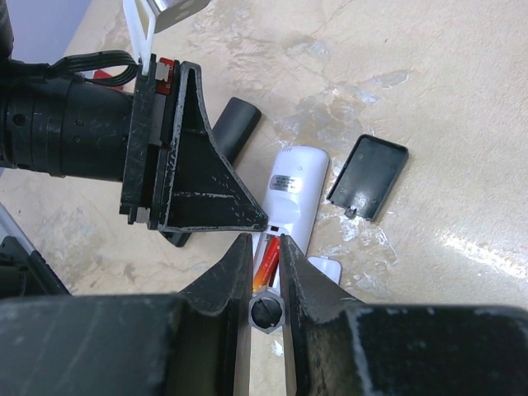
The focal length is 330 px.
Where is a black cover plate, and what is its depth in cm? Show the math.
Pixel: (376, 160)
Endpoints: (347, 214), (387, 141)
Apparent span = sqrt((387 - 347)**2 + (214 - 141)**2) = 83 px
Actual span ~ 5.9 cm
Distance = focal length * actual span / apparent span = 330 * 5.9 / 83 = 23.5 cm
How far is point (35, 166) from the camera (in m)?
0.175
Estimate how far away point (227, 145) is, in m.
0.296
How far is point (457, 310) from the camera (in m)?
0.033
